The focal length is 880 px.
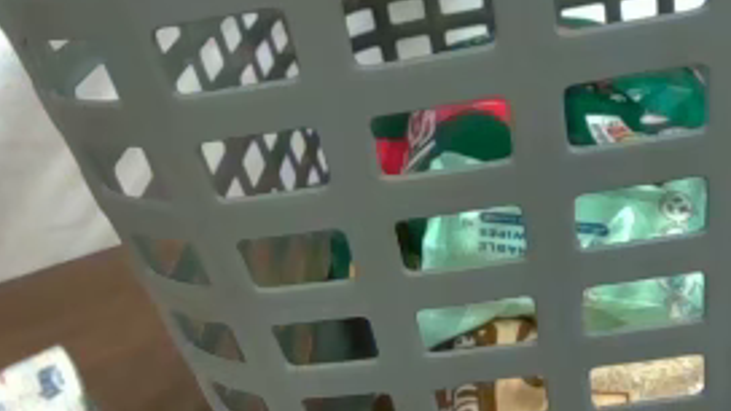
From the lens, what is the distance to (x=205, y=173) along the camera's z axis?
170 millimetres

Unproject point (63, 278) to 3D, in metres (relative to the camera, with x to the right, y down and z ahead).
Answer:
(-0.201, 0.050, 0.593)

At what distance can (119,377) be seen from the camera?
46.7 cm

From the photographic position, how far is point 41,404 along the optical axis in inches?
12.76

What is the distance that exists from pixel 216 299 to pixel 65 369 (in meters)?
0.177

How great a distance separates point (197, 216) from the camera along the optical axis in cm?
17.5

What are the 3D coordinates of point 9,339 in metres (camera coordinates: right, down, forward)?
(-0.214, 0.082, 0.531)

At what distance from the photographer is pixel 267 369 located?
0.199 metres

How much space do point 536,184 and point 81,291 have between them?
0.466 meters

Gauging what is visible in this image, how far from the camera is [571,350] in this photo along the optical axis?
0.181 metres

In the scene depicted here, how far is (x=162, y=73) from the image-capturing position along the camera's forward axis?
0.527 ft

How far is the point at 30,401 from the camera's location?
32.6cm

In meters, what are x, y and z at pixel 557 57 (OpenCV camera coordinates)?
(0.032, -0.024, 0.144)

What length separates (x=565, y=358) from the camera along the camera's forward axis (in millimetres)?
183
